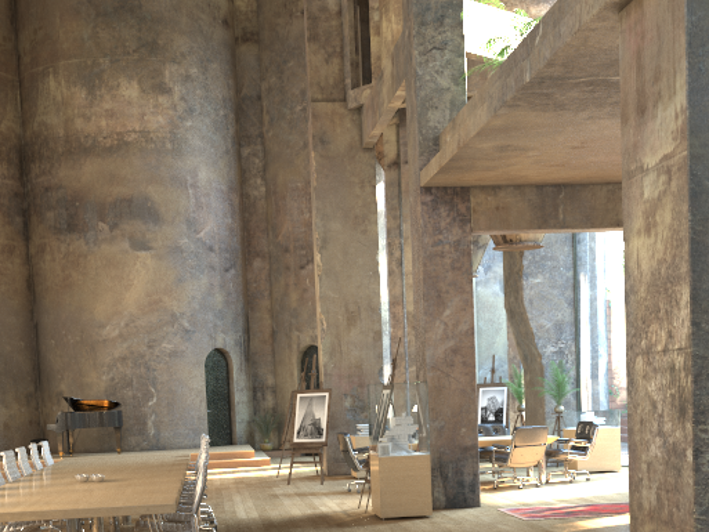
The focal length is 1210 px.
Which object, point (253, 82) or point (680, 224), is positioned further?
point (253, 82)

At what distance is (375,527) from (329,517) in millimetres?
1342

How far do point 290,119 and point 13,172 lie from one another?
255 inches

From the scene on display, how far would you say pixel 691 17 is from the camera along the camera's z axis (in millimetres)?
7242

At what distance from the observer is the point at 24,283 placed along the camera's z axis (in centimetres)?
2881

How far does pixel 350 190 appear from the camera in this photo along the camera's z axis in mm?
21837

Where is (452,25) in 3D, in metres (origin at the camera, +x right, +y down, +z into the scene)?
(1.16, -2.77, 15.10)

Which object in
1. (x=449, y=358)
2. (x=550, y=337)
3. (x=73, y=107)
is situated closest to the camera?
(x=449, y=358)

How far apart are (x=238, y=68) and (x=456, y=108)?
53.0 ft

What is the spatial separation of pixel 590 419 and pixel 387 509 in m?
16.7

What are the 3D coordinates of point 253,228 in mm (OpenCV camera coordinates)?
(-2425, -847, 30031)

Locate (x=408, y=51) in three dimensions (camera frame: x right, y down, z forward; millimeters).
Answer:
(657, -2522, 15406)

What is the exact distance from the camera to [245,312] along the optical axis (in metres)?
29.5

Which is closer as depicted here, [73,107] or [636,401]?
[636,401]

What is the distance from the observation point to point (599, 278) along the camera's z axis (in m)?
32.5

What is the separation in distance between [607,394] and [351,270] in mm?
13015

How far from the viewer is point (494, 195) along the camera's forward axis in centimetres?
1494

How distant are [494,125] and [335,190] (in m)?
10.3

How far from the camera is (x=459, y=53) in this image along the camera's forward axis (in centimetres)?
1507

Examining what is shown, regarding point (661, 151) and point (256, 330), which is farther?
point (256, 330)

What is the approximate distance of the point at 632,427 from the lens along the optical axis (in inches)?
315

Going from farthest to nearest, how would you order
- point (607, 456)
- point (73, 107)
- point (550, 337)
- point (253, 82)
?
point (253, 82) > point (73, 107) > point (550, 337) > point (607, 456)

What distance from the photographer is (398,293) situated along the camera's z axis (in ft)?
74.7
